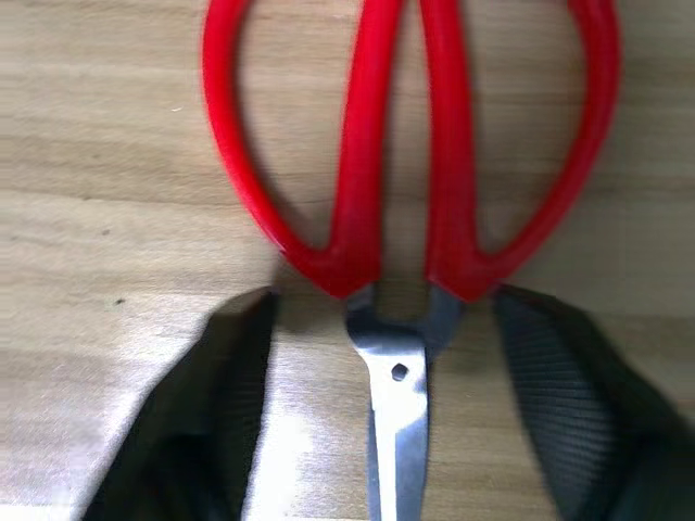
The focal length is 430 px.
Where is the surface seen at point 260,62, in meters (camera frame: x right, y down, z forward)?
(-0.020, -0.048, 0.100)

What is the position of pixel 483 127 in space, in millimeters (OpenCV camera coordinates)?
(32, -32, 100)

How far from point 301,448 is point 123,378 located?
49 millimetres

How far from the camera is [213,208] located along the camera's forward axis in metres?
0.10

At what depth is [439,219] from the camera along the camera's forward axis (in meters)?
0.10

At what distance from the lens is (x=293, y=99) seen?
10.1cm

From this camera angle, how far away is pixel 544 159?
100 millimetres

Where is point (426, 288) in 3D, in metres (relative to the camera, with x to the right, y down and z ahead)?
(0.019, 0.006, 0.103)

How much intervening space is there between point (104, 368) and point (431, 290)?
85 mm

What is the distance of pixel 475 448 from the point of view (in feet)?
0.34

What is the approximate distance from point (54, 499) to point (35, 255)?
6.4 centimetres

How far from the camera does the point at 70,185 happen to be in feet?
0.34

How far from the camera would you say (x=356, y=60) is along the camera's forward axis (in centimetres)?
9.7

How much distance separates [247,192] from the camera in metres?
0.10

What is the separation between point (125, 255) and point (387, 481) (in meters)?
0.08

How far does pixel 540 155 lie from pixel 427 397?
0.206 ft

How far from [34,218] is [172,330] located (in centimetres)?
4.4

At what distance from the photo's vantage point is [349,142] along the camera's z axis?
9.8 cm
